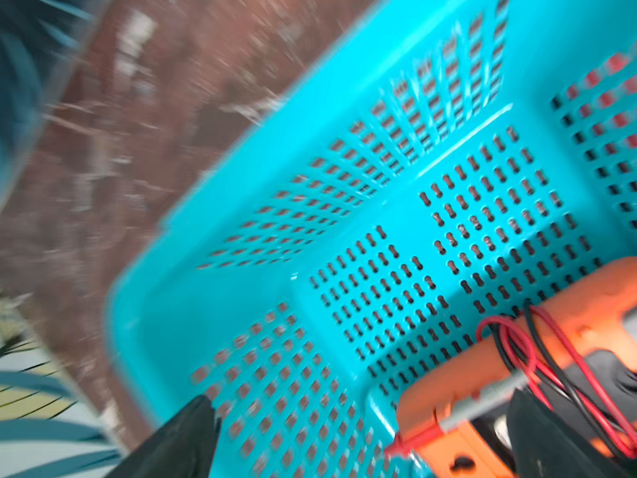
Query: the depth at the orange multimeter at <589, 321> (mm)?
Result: 132
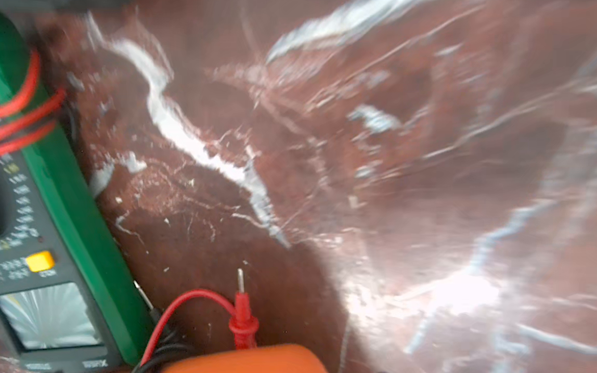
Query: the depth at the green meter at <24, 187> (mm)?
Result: 129
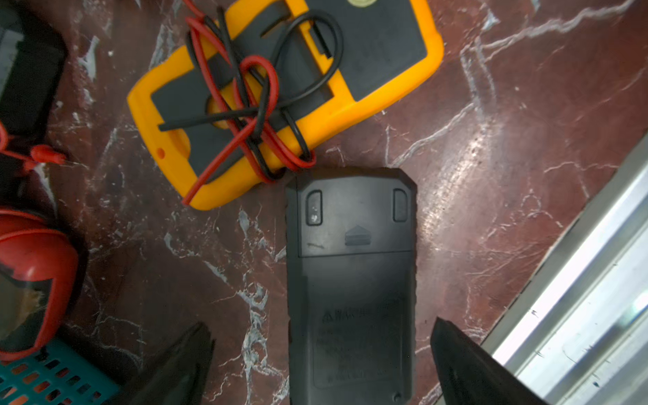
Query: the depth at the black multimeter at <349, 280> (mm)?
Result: 109
